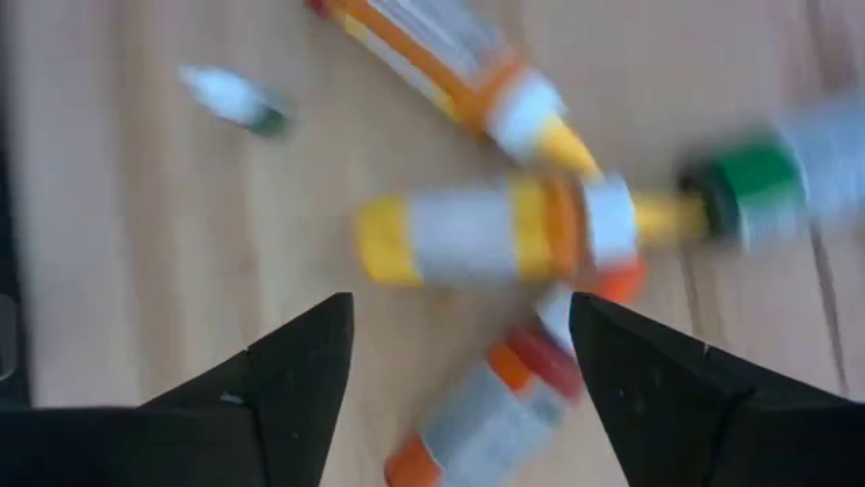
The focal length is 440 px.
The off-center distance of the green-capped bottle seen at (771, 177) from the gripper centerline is 8.9 cm to the right.
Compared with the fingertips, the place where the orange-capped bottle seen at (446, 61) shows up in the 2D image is higher.
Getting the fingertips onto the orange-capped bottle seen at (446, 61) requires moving 0.6 cm to the left, 6.1 cm up and 6.4 cm forward.
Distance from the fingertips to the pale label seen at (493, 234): 4.2 cm.
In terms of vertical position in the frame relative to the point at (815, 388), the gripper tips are further up.
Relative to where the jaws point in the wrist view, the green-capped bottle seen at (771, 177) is 2.9 cm up.
